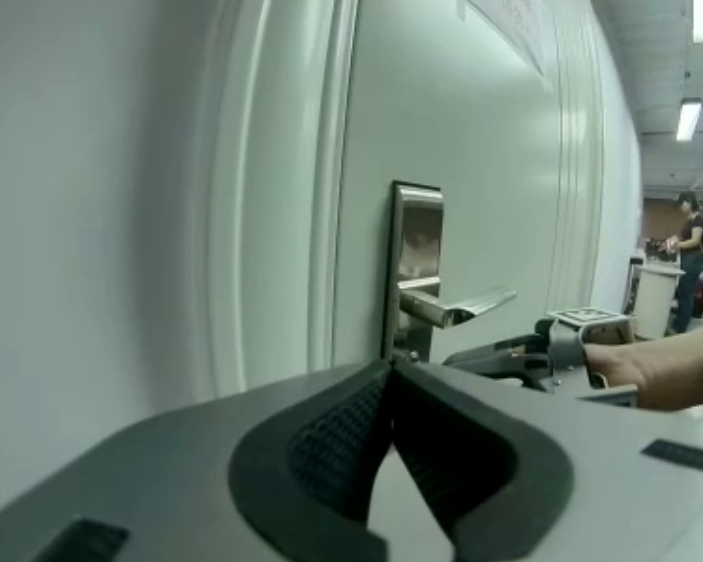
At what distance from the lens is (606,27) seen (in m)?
0.854

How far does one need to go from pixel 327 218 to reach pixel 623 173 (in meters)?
2.207

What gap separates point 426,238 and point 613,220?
1638 mm

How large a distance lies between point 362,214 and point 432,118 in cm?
14.4

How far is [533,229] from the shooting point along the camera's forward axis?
482 mm

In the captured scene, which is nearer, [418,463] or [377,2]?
[418,463]

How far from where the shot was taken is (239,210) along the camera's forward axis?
169 millimetres

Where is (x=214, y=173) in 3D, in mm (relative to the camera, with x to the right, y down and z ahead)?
(-83, -61, 154)

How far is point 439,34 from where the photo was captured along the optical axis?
0.249 m

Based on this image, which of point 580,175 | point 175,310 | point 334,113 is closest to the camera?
point 175,310

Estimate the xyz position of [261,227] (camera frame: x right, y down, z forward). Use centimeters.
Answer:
(-6.1, -3.5, 18.7)

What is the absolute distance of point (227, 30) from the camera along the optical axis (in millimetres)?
132

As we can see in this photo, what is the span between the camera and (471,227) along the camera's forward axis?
14.10 inches

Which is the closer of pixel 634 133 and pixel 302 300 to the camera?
pixel 302 300

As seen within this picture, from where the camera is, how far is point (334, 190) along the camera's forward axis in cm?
23.1

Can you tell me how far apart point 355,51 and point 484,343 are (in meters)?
0.456

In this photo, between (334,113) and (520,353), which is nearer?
(334,113)

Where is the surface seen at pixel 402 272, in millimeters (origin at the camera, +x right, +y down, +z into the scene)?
(52, -8, 287)

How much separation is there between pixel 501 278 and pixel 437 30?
0.386 meters

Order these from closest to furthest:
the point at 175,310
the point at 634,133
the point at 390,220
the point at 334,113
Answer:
1. the point at 175,310
2. the point at 334,113
3. the point at 390,220
4. the point at 634,133

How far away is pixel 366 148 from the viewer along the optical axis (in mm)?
241

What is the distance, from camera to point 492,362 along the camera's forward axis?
260 millimetres

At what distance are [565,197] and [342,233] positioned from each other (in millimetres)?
639
